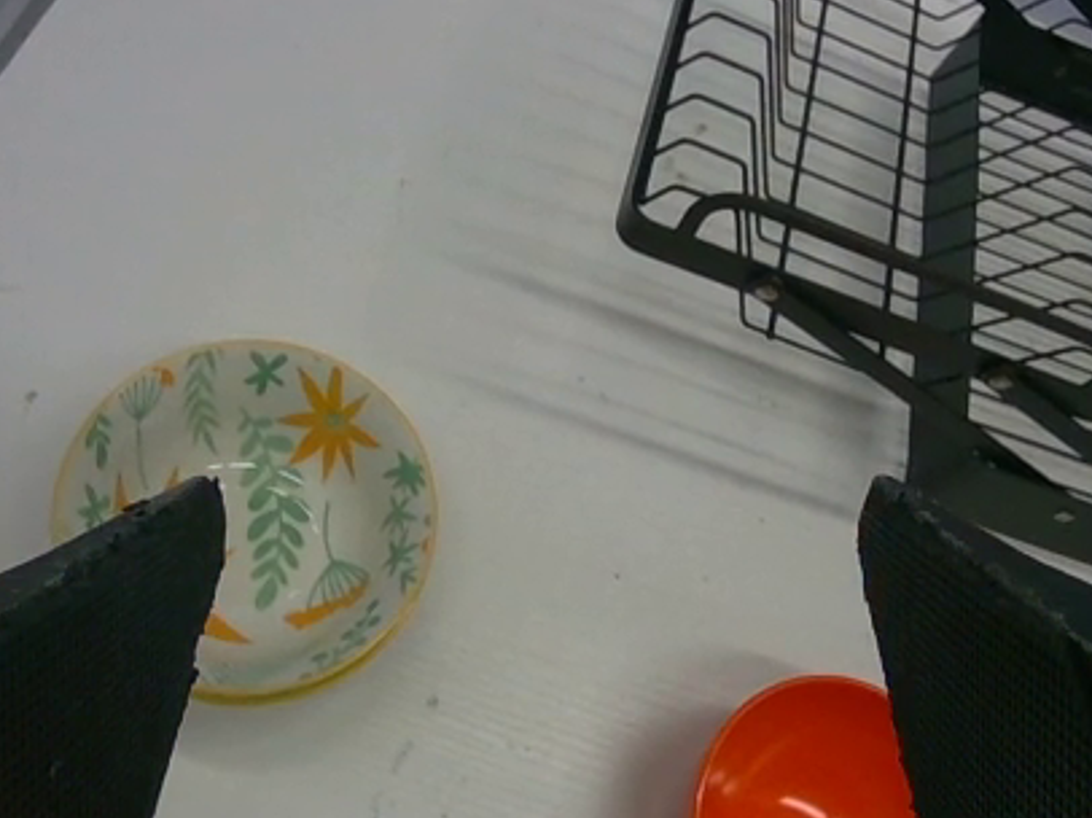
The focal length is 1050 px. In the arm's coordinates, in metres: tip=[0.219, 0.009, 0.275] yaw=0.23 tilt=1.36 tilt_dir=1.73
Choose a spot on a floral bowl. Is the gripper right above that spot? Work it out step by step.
Floral bowl: pixel (262, 504)
Going straight down, the gripper lands at: (351, 798)
Gap right in the picture ≈ -0.044 m
Gap up in the picture ≈ 0.097 m
Picture right, in the arm's axes = (cos(yaw), sin(yaw)) = (cos(0.23), sin(0.23)) = (0.974, 0.228)
Picture up, in the arm's axes = (-sin(yaw), cos(yaw)) = (-0.228, 0.974)
Move = gap right · picture right + gap up · picture up = -0.044 · (0.974, 0.228) + 0.097 · (-0.228, 0.974) = (-0.065, 0.084) m
Goal = tip + move = (0.219, 0.009) + (-0.065, 0.084) = (0.154, 0.093) m
Length of the move = √((-0.065)² + 0.084²) = 0.106 m
Lined up (within 0.02 m)? 0.106 ≥ 0.02, so no
